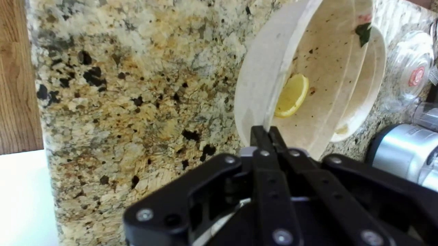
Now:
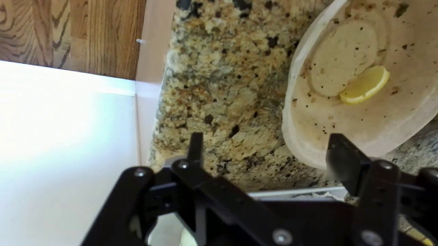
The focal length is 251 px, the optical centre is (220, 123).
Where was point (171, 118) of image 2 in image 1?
[65, 191]
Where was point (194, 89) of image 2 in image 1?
[78, 159]
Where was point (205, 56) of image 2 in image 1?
[78, 130]
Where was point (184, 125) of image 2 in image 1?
[81, 193]
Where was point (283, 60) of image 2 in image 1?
[155, 112]
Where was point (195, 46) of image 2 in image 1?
[65, 125]
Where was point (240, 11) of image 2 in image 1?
[97, 87]
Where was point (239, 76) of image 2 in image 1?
[118, 136]
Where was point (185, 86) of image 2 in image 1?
[68, 159]
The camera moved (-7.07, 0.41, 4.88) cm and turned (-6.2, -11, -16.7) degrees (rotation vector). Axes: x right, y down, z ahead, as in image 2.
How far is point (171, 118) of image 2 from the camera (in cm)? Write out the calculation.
Match in image 1: (65, 191)
Lens distortion: small
Corrected for the turn = (65, 191) rotated by (6.2, 11, 16.7) degrees = (119, 122)
Parallax in x = 119 - 171 = -52 px
Pixels from centre = 119 - 220 = -101 px
Depth = (focal length * move right - pixels from centre * move ahead) / parallax = (251 * (-7.07) - (-101) * 4.88) / (-52) = (-1774.57 - (-492.88)) / (-52) = -1281.69 / (-52) = 24.6 cm
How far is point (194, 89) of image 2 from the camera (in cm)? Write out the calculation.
Match in image 1: (78, 159)
Lens distortion: small
Corrected for the turn = (78, 159) rotated by (6.2, 11, 16.7) degrees = (136, 98)
Parallax in x = 136 - 194 = -58 px
Pixels from centre = 136 - 220 = -84 px
Depth = (focal length * move right - pixels from centre * move ahead) / parallax = (251 * (-7.07) - (-84) * 4.88) / (-58) = (-1774.57 - (-409.92)) / (-58) = -1364.65 / (-58) = 23.5 cm
